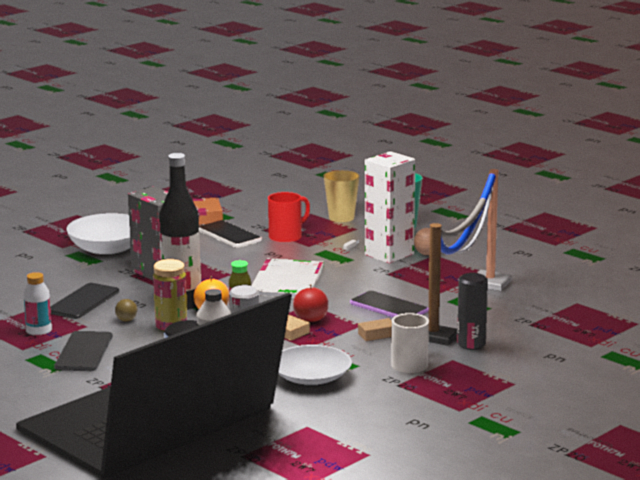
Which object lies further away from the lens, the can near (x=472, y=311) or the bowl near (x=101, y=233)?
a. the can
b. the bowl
b. the bowl

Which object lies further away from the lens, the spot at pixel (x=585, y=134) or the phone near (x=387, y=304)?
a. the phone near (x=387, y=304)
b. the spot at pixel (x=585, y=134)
b. the spot at pixel (x=585, y=134)

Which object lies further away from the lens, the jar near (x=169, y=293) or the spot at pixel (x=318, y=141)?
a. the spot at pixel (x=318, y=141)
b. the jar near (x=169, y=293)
a. the spot at pixel (x=318, y=141)

